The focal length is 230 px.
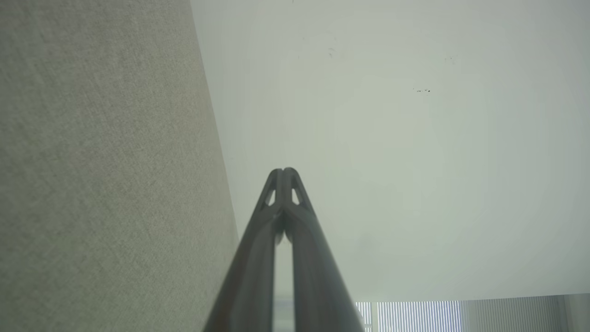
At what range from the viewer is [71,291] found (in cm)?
13.8

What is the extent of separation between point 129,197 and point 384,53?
0.593m

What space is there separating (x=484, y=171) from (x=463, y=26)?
1.681ft

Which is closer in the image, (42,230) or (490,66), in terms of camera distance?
(42,230)

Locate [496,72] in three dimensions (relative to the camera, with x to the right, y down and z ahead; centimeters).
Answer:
(55.3, -23.3, 58.4)

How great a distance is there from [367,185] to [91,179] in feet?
2.463

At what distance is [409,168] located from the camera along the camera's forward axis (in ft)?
2.455

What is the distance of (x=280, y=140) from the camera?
67.8cm

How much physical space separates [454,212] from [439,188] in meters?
0.115

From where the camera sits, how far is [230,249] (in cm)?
47.2

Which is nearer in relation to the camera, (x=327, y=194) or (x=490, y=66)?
(x=490, y=66)

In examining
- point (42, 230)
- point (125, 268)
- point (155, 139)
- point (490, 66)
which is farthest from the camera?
point (490, 66)

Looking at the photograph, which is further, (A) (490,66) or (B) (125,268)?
(A) (490,66)

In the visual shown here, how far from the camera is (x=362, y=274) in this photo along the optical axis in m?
0.945

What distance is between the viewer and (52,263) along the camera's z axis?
0.127 metres

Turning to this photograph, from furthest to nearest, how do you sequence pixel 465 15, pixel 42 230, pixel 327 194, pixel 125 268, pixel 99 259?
1. pixel 327 194
2. pixel 465 15
3. pixel 125 268
4. pixel 99 259
5. pixel 42 230

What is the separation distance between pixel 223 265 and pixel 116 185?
0.308 meters

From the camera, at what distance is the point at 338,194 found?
0.803 metres

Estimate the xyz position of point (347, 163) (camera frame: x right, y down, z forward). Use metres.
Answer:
(0.177, 0.017, 0.732)

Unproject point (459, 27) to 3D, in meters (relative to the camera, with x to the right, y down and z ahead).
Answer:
(0.402, -0.317, 0.523)

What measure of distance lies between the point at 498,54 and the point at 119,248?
85.0cm

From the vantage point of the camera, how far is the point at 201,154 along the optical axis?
0.336 meters

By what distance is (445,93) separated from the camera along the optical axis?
2.010ft
